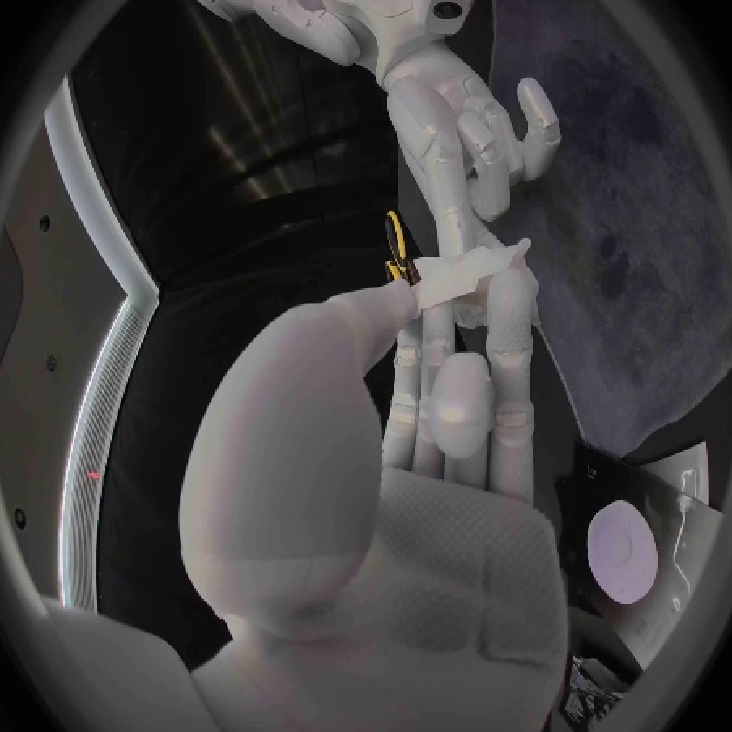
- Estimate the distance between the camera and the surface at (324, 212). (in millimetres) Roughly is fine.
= 1043
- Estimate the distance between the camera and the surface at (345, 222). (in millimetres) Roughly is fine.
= 1059
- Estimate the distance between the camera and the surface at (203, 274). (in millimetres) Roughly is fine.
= 1059
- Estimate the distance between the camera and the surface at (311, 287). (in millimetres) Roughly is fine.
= 888
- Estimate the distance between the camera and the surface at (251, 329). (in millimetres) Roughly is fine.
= 834
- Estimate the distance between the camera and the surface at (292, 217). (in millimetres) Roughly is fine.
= 1027
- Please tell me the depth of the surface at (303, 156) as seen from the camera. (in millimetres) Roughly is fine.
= 813
